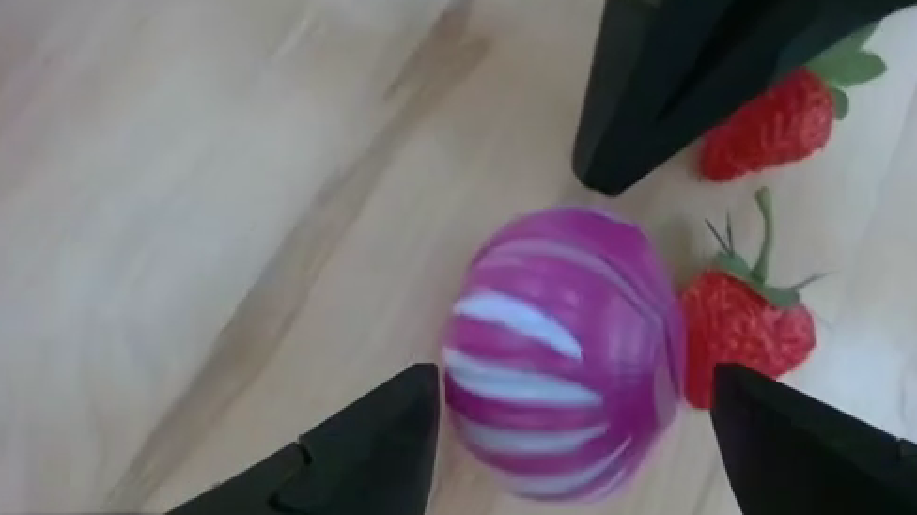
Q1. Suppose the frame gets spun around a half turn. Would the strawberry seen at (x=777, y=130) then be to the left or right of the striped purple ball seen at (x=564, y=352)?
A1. left

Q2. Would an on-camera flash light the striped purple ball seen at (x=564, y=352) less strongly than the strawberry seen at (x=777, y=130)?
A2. no

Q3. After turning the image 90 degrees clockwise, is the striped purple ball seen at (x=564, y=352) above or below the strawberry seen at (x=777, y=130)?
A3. above

